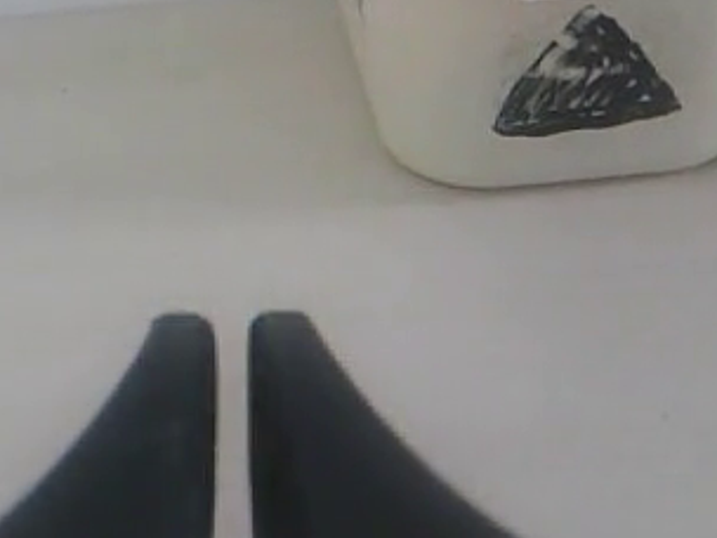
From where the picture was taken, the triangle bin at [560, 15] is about 44.4 cm away.
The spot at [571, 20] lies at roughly 44.6 cm from the camera.
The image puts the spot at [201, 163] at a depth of 53.4 cm.
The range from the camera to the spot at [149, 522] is 7.7 cm.
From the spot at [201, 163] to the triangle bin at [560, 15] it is 18.1 cm.
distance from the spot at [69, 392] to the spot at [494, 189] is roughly 20.2 cm
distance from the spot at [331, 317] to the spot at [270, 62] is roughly 22.1 cm
